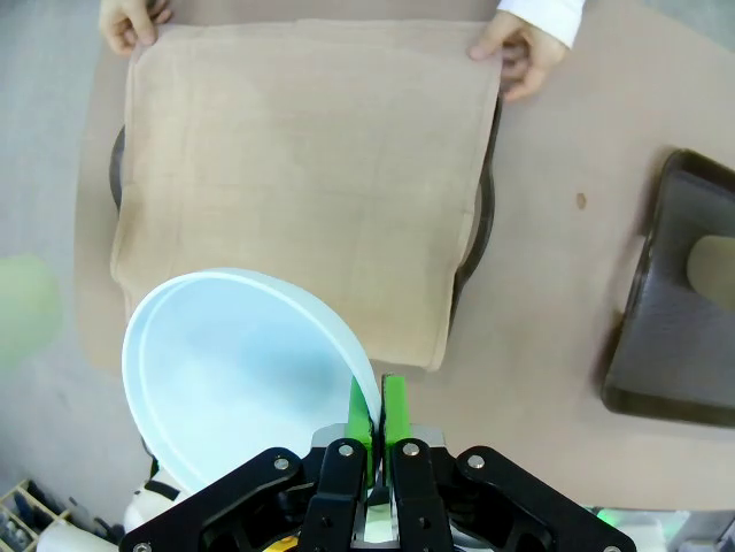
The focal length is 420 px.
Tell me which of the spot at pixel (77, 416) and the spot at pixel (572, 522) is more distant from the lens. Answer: The spot at pixel (77, 416).
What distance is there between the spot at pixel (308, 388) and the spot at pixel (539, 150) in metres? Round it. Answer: 0.33m.
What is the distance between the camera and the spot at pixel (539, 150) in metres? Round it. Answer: 0.37m.
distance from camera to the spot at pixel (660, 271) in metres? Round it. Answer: 0.37m.
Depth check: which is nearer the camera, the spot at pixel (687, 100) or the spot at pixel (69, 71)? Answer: The spot at pixel (687, 100).
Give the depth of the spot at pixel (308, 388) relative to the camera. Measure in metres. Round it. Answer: 0.16m.
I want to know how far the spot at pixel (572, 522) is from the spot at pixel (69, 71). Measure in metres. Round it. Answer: 2.21m.
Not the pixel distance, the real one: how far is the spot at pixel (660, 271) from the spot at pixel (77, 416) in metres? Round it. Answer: 2.50m.
